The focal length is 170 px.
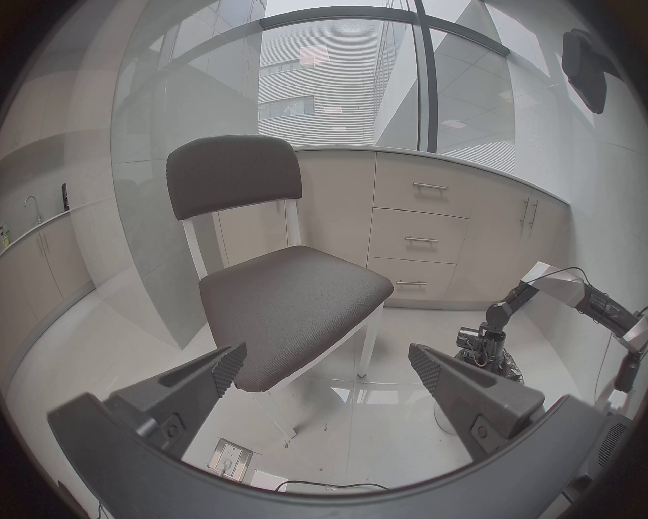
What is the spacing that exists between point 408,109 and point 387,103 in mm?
157

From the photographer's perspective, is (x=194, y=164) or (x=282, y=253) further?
(x=282, y=253)

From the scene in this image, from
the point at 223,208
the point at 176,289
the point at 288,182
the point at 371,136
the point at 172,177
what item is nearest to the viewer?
the point at 172,177

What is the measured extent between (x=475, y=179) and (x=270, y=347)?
0.91m

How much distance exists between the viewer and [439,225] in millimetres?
664

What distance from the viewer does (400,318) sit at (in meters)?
0.88

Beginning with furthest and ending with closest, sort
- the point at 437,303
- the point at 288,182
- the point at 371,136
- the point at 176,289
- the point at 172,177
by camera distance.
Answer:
the point at 371,136
the point at 437,303
the point at 176,289
the point at 288,182
the point at 172,177

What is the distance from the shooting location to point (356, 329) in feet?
1.09

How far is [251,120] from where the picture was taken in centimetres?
95.1

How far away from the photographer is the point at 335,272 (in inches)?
16.94

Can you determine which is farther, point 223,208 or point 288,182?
point 288,182

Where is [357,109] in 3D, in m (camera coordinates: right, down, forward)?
(0.240, -1.080, 1.007)

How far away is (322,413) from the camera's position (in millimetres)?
468

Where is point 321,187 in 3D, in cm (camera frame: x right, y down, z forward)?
(-1.0, -29.7, 68.0)

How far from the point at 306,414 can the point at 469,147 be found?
5.556ft

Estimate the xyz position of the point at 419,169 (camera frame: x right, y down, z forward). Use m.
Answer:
(0.373, -0.351, 0.583)

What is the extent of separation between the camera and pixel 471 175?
0.54 meters

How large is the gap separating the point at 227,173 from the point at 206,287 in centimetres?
29.7

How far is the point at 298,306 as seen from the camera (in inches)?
12.60

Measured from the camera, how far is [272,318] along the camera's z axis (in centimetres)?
29.0

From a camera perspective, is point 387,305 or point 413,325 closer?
point 413,325

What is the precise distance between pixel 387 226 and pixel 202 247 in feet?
2.90

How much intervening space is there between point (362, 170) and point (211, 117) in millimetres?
796
